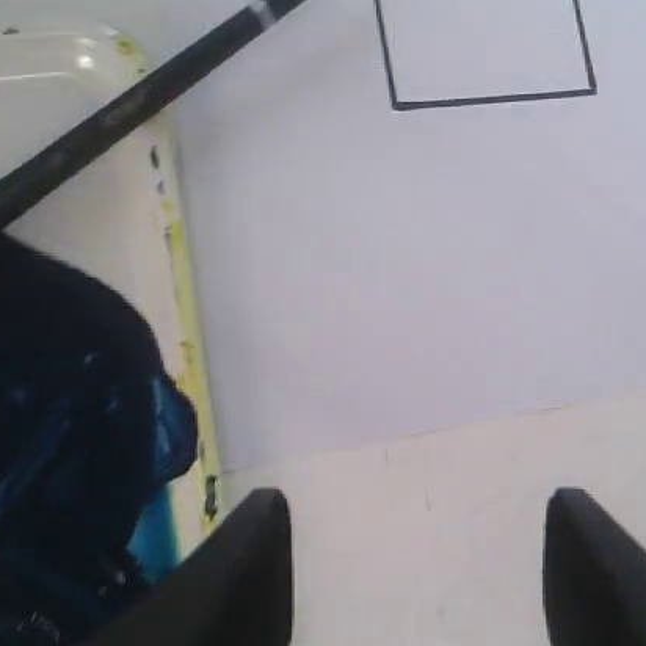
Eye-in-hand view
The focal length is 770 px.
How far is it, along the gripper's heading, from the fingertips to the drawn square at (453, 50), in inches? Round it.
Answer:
9 inches
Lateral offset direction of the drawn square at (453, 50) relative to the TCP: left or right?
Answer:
right
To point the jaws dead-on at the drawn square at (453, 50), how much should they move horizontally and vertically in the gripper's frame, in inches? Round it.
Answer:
right 1 inch; up 3 inches
